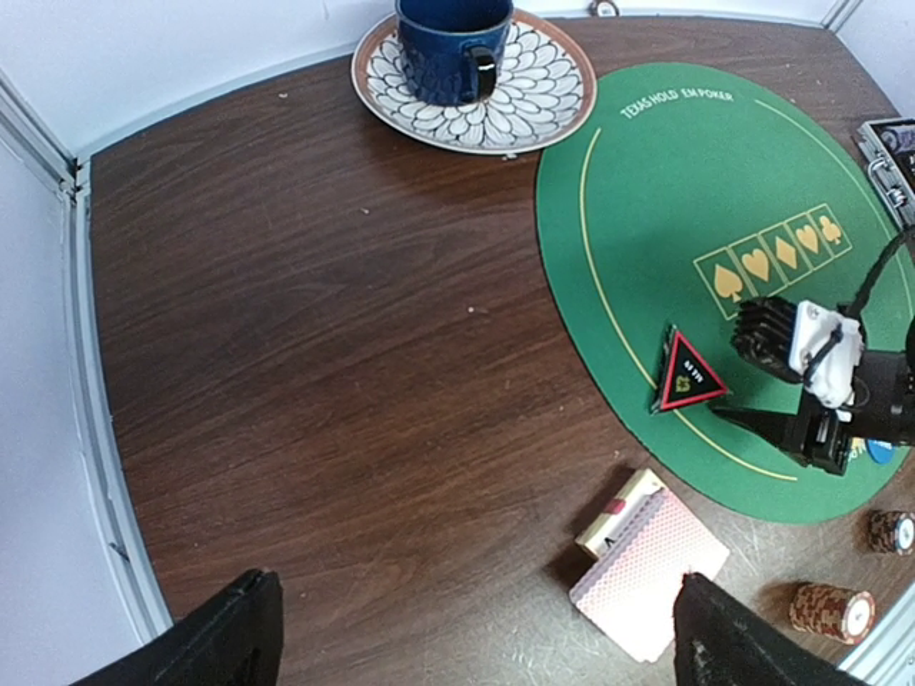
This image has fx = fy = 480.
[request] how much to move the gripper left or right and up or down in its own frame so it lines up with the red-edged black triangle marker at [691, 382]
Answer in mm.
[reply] 155 millimeters right; 61 millimeters down
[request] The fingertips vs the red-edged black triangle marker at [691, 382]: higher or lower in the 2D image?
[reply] lower
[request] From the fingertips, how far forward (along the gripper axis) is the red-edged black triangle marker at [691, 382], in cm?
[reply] 22.2 centimeters
